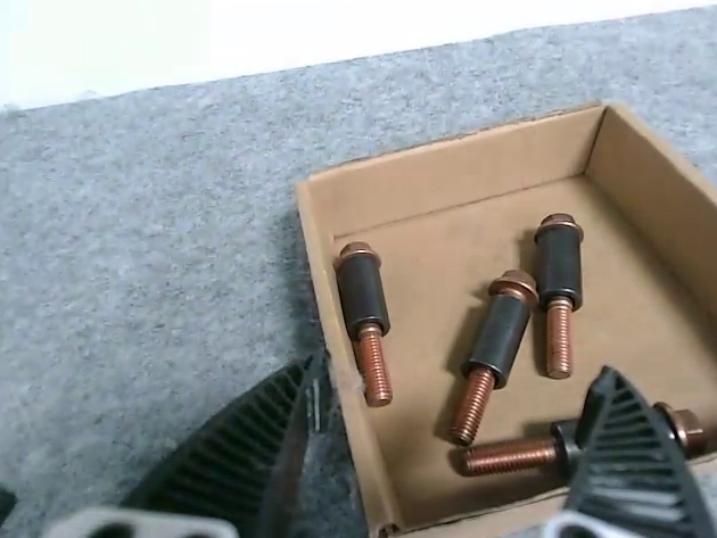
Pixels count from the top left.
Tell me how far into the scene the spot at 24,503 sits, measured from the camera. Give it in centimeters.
19.3 centimeters.
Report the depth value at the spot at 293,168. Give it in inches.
12.0 inches.
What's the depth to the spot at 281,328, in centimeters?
22.9 centimeters.
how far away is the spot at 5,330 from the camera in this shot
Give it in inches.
9.9 inches.
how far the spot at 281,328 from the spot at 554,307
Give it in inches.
4.6 inches.
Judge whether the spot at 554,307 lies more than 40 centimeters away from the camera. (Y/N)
N.
